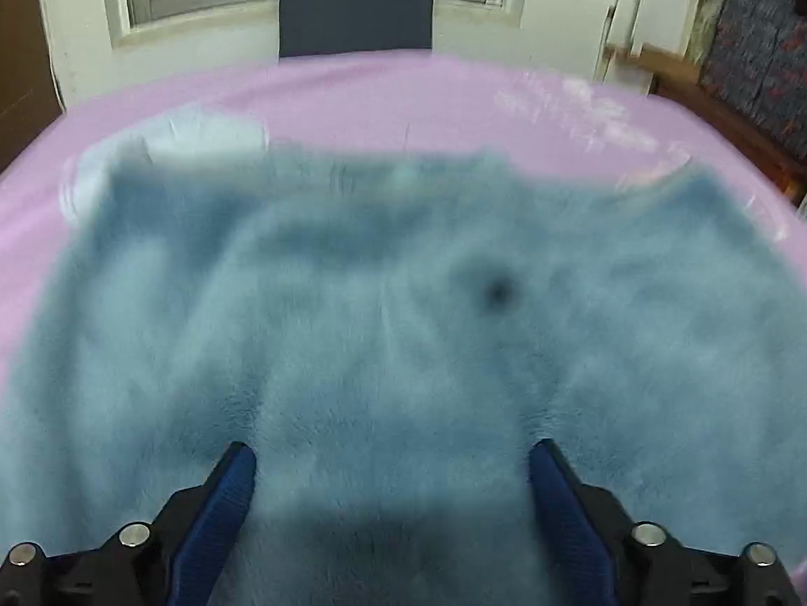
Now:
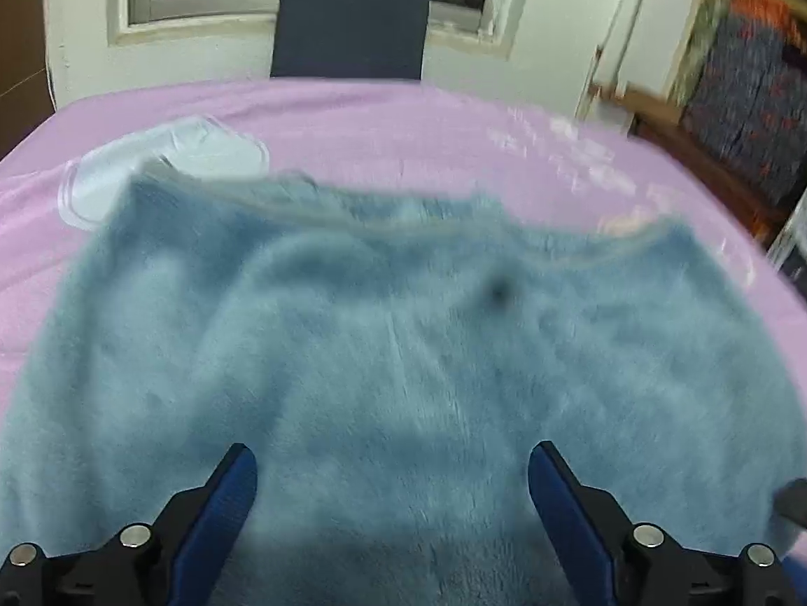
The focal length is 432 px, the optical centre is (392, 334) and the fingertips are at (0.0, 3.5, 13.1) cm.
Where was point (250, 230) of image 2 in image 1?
[231, 209]
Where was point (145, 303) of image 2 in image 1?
[128, 292]
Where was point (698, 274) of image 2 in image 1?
[726, 227]
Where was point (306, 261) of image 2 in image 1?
[289, 236]
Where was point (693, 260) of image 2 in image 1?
[721, 212]
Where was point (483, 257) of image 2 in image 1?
[483, 217]
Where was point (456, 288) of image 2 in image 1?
[454, 251]
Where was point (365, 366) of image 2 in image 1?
[352, 343]
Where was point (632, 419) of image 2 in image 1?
[655, 389]
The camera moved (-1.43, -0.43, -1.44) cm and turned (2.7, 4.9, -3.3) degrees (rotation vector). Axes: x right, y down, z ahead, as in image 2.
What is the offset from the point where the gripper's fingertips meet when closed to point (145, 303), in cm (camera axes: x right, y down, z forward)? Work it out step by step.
Same point in image 1: (128, 292)
Lens distortion: too large to triangulate
Depth: about 13.7 cm
Right of the camera: about -8.9 cm
Down from the camera: about -1.1 cm
From the fingertips = (right, down, depth) - fingertips = (-8.9, -1.1, 13.7) - (0.0, 3.5, 13.1) = (-8.9, -4.6, 0.6) cm
Would the fingertips close on that exact spot? no
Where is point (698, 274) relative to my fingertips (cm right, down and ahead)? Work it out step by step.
Same point in image 1: (726, 227)
Lens distortion: too large to triangulate
Depth: about 19.4 cm
Right of the camera: about 16.9 cm
Down from the camera: about -3.3 cm
From the fingertips = (right, down, depth) - fingertips = (16.9, -3.3, 19.4) - (0.0, 3.5, 13.1) = (16.9, -6.8, 6.3) cm
Would the fingertips close on that exact spot? no
